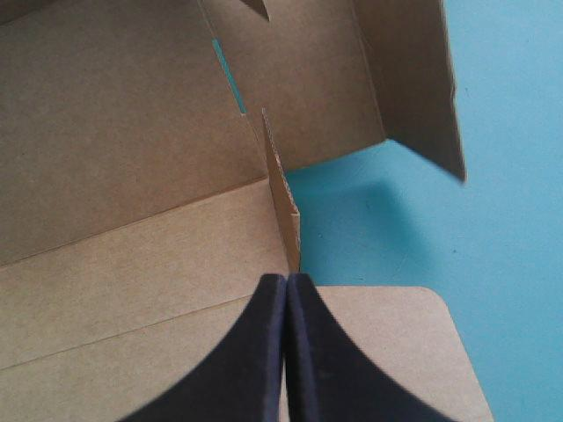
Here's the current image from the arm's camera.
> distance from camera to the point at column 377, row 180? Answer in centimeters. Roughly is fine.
38cm
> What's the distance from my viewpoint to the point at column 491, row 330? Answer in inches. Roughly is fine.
12in
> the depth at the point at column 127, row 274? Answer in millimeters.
360mm
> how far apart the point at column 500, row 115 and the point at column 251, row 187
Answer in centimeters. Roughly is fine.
23cm
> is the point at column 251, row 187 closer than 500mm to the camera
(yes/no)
yes
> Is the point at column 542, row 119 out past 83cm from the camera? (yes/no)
no
